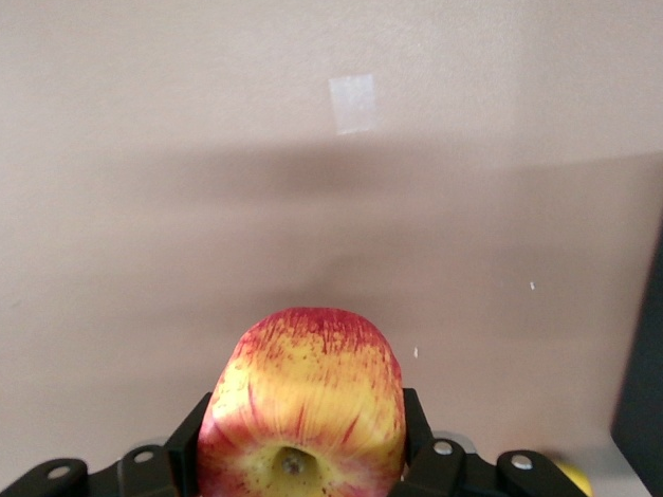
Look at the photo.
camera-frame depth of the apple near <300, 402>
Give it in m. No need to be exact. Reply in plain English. The apple near <300, 402> lies at roughly 0.11 meters from the camera.
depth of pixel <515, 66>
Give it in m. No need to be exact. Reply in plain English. Pixel <515, 66> lies at roughly 0.23 meters from the camera.
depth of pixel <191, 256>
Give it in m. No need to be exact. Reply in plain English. Pixel <191, 256> lies at roughly 0.26 meters from the camera.
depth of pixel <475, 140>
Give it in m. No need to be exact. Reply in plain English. Pixel <475, 140> lies at roughly 0.24 meters from the camera.
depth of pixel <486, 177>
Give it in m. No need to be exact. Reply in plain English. Pixel <486, 177> lies at roughly 0.25 meters from the camera.
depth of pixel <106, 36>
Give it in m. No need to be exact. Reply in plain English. Pixel <106, 36> lies at roughly 0.22 meters from the camera.
